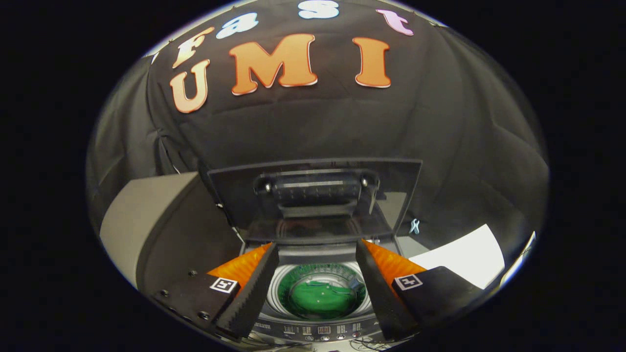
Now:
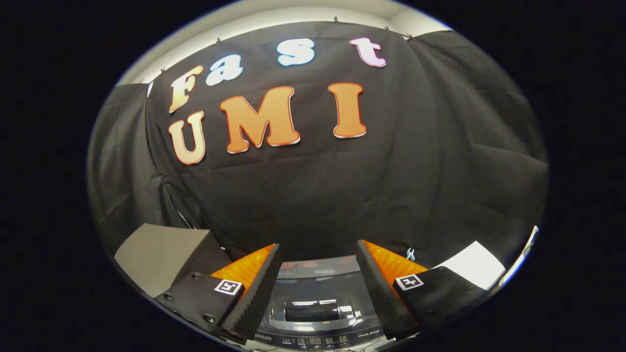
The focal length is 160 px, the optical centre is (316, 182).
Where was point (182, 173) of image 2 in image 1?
[181, 124]
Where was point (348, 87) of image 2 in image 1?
[374, 42]
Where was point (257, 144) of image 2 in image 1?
[267, 85]
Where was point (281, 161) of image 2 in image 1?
[293, 102]
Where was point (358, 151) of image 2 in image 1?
[380, 103]
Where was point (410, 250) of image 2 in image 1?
[415, 221]
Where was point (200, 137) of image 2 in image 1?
[203, 83]
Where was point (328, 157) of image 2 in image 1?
[347, 104]
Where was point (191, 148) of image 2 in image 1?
[192, 96]
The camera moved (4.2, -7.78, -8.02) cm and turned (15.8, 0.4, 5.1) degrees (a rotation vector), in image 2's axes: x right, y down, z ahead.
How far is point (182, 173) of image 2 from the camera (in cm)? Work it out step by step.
Match in image 1: (181, 124)
Lens distortion: too large to triangulate
Depth ≈ 80.6 cm
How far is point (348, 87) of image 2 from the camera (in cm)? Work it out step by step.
Match in image 1: (374, 42)
Lens distortion: too large to triangulate
Depth ≈ 65.3 cm
